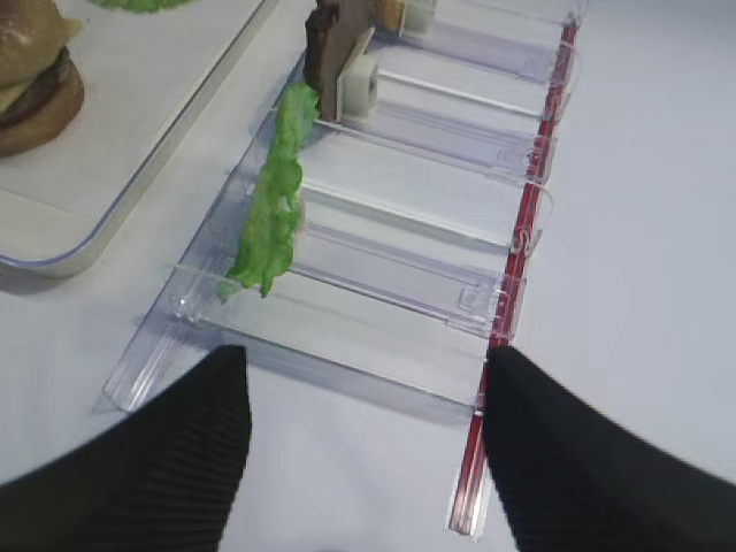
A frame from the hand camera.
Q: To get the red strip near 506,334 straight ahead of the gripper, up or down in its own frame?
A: down
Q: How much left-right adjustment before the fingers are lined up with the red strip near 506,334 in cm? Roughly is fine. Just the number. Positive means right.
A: 8
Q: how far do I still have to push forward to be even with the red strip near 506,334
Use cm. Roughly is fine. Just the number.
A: 17
